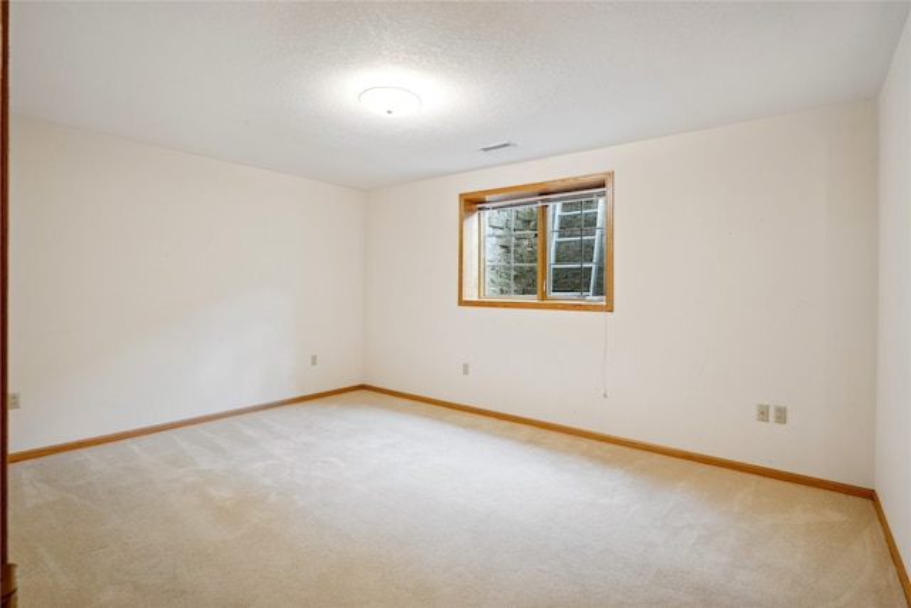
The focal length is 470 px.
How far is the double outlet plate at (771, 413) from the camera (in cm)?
299.2
